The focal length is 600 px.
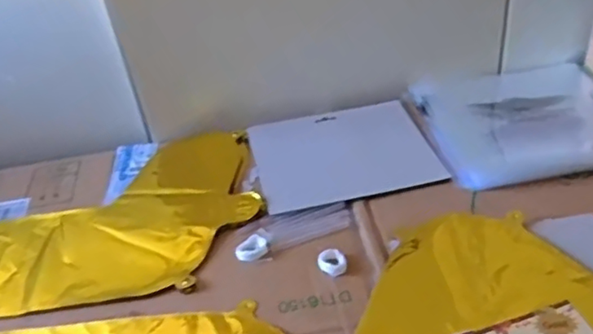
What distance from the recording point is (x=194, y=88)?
2.446 feet

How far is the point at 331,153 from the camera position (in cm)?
70.5

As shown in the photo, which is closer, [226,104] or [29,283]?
[29,283]

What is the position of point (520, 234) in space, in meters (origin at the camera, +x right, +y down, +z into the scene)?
(0.207, 0.062, 0.555)

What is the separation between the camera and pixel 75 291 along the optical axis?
0.560 m

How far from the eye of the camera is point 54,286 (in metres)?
0.569

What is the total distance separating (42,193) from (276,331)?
1.175 ft

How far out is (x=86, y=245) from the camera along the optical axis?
608 millimetres

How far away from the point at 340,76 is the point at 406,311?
13.76 inches

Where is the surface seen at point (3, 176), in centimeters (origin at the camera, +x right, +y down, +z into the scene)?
(-36.5, 1.2, 74.9)

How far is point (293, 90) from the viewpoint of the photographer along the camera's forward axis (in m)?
0.758

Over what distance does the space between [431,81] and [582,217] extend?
279mm

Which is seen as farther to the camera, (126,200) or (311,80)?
(311,80)

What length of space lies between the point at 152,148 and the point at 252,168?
0.492 ft

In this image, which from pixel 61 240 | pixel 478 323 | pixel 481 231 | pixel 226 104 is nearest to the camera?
pixel 478 323

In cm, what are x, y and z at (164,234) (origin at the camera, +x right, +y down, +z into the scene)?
(-13.3, 6.8, 60.6)

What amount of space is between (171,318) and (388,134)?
343mm

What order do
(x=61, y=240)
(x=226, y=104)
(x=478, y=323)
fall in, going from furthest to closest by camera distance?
(x=226, y=104) > (x=61, y=240) > (x=478, y=323)

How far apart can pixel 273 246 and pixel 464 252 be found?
18.1 cm

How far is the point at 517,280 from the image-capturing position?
0.523 metres

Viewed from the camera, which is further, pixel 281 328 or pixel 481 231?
pixel 481 231

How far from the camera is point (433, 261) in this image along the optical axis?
1.801ft

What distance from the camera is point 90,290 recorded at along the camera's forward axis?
0.557 m
